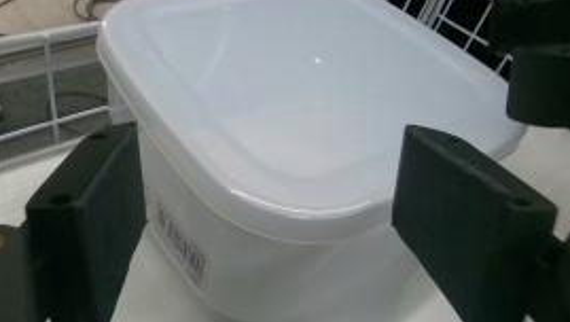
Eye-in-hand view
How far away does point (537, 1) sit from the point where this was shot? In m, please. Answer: 0.195 m.
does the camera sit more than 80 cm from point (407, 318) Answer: No.
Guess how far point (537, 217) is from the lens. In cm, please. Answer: 7.7 cm.
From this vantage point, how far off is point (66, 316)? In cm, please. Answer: 8.0 cm.
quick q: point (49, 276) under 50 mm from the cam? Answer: No.
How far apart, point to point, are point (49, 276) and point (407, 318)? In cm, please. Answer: 35.8 cm.
